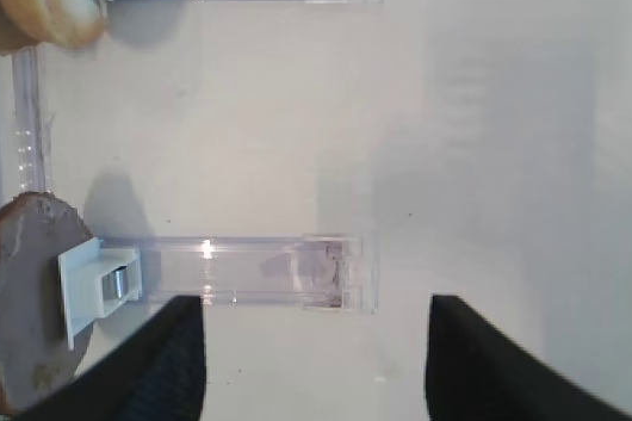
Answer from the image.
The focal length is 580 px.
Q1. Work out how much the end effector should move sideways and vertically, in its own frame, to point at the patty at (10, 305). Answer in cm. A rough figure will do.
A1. left by 11 centimeters, down by 4 centimeters

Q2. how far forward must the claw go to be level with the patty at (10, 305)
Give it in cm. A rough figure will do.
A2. 9 centimeters

